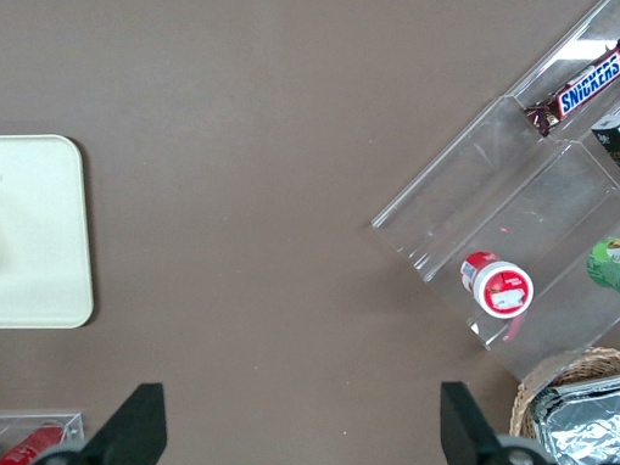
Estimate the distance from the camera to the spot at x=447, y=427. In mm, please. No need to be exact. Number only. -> 132
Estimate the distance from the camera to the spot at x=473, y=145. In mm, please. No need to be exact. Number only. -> 583
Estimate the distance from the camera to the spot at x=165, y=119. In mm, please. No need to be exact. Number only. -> 620
